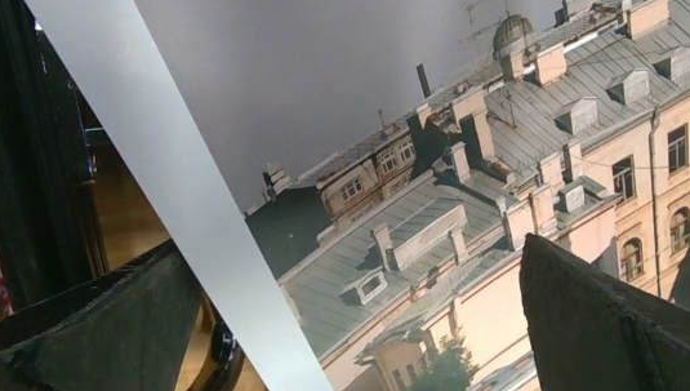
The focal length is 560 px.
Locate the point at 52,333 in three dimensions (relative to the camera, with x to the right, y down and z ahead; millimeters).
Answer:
(-43, 20, 83)

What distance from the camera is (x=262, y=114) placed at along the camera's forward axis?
14.3 cm

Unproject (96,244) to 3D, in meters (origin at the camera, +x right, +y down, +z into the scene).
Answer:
(-0.057, 0.011, 0.131)

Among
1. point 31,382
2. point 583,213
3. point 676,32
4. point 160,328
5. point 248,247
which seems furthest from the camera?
point 583,213

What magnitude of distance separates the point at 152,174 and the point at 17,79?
0.031m

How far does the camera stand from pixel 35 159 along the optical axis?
0.342 feet

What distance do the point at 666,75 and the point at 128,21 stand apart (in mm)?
174

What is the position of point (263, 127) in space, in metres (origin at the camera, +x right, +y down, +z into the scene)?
(-0.021, -0.018, 0.144)

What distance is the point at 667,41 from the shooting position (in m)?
0.182

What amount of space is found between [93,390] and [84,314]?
0.012 metres

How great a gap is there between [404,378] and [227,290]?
89mm

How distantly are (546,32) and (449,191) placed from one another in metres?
0.057

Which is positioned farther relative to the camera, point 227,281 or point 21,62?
point 227,281

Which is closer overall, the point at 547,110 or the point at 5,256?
the point at 5,256

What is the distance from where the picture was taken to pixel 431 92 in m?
0.160

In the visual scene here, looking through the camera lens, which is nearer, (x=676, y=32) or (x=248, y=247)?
(x=248, y=247)

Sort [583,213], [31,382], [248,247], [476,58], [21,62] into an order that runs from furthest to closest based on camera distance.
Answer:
1. [583,213]
2. [476,58]
3. [248,247]
4. [21,62]
5. [31,382]

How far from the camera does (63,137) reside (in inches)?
4.14

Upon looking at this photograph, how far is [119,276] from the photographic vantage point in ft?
0.363

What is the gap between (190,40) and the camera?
12.9cm

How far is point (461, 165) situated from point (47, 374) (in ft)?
0.420

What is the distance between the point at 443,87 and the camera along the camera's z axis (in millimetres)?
161

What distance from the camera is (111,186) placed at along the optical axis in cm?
14.5
